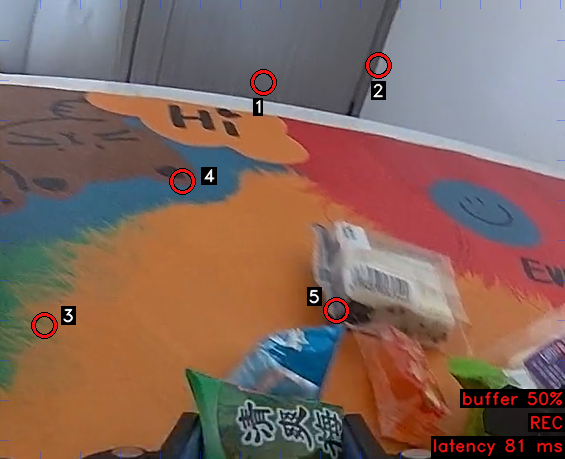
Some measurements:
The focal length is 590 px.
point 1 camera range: 1.977 meters
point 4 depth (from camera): 0.346 meters
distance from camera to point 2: 1.969 meters
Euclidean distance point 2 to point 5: 1.844 meters
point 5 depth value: 0.254 meters
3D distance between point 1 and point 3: 1.838 meters
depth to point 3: 0.220 meters
